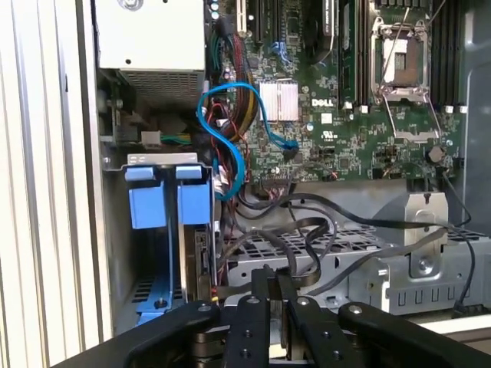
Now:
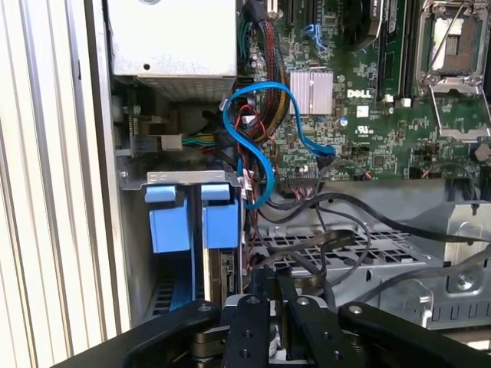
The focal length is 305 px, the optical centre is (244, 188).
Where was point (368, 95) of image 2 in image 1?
[331, 104]
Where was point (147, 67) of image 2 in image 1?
[129, 62]
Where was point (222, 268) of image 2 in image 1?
[197, 245]
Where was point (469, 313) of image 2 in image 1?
[432, 297]
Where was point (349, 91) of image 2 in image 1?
[313, 100]
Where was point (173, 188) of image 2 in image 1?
[150, 169]
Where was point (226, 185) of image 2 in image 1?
[199, 167]
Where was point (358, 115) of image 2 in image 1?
[323, 121]
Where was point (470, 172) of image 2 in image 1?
[427, 173]
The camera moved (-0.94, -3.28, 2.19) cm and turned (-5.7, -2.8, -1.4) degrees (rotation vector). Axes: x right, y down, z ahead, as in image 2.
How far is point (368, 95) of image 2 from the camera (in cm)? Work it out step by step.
Match in image 1: (331, 104)
Lens distortion: small
With the camera's turn undone = (331, 104) rotated by (5.7, 2.8, 1.4) degrees = (353, 71)
Shift in y = 71 - 95 = -24 px
Pixels from centre = 71 - 188 = -117 px
Depth = (focal length * move down - pixels from centre * move ahead) / shift = (305 * (-3.28) - (-117) * 2.19) / (-24) = (-1000.4 - (-256.23)) / (-24) = -744.17 / (-24) = 31.0 cm
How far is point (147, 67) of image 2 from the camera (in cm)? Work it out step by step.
Match in image 1: (129, 62)
Lens distortion: small
With the camera's turn undone = (129, 62) rotated by (5.7, 2.8, 1.4) degrees = (144, 25)
Shift in y = 25 - 67 = -42 px
Pixels from centre = 25 - 188 = -163 px
Depth = (focal length * move down - pixels from centre * move ahead) / shift = (305 * (-3.28) - (-163) * 2.19) / (-42) = (-1000.4 - (-356.97)) / (-42) = -643.43 / (-42) = 15.3 cm
